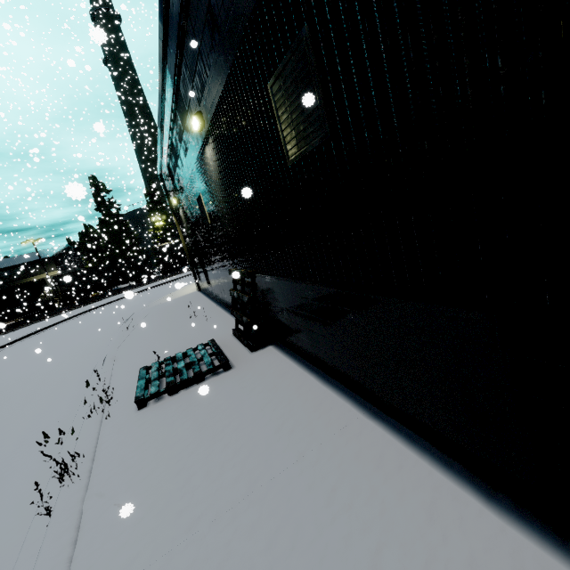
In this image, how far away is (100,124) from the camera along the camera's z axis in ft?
13.0

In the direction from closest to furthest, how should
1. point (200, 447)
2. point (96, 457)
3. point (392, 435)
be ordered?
point (392, 435), point (200, 447), point (96, 457)

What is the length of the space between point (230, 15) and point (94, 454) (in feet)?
22.5

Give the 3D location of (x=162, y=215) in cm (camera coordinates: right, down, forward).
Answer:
(-2115, -1192, 4922)

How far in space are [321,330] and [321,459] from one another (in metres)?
1.82

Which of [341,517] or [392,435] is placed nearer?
[341,517]

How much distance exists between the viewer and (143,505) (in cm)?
333

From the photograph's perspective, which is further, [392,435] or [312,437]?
[312,437]

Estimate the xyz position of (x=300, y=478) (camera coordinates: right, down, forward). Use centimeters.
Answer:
(17, 211, 311)

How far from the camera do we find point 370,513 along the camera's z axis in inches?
101

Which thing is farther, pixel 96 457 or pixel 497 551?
pixel 96 457

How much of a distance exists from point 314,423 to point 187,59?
8.10 meters

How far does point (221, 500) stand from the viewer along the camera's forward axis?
3.13 metres

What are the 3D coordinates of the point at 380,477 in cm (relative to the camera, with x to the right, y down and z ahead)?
(96, 194, 287)

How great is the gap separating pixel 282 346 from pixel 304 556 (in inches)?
172

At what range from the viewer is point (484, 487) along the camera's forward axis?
99.8 inches

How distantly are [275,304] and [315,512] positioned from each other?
3.96 meters

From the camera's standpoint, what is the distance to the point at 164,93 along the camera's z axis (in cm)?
924

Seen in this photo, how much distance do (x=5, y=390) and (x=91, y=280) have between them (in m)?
34.1

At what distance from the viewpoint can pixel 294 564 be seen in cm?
235

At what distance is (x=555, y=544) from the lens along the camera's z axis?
203cm

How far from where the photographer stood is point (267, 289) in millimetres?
6406

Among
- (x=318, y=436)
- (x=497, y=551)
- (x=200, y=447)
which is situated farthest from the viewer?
(x=200, y=447)
